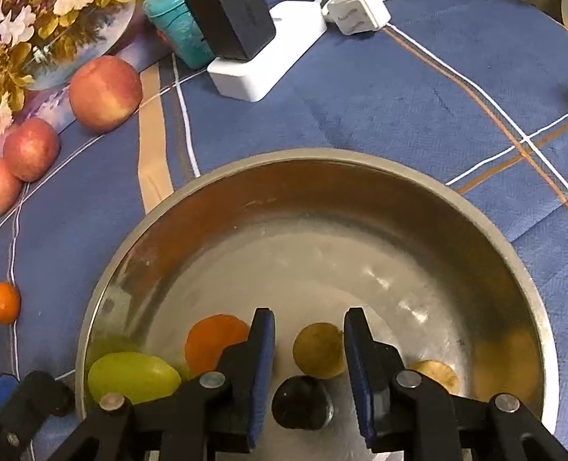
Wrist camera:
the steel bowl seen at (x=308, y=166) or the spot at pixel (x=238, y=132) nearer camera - The steel bowl seen at (x=308, y=166)
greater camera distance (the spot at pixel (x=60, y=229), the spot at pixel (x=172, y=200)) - The spot at pixel (x=60, y=229)
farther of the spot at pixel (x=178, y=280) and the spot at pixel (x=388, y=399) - The spot at pixel (x=178, y=280)
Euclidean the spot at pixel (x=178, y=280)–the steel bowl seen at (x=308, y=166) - 98 millimeters
